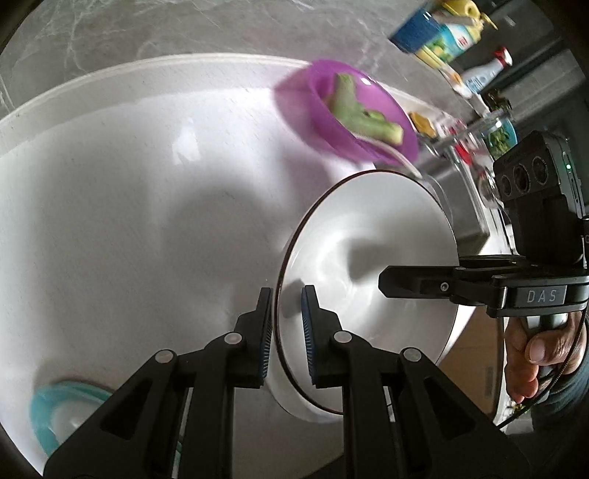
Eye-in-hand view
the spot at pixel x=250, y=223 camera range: 9.9 in
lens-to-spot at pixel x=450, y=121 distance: 26.6 in
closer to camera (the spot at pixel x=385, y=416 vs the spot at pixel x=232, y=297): the spot at pixel x=385, y=416
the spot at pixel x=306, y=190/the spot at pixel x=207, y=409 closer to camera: the spot at pixel x=207, y=409
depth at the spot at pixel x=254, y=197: 10.3 in
